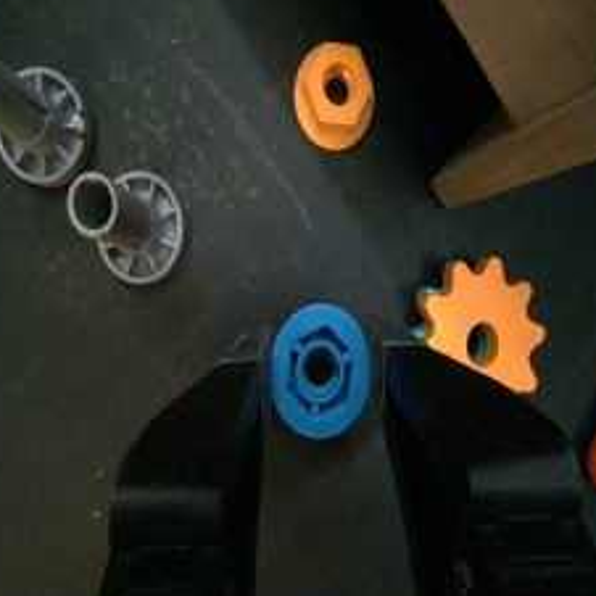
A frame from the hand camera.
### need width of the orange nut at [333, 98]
To fit around the orange nut at [333, 98], the fingers should spread 3.1 cm.

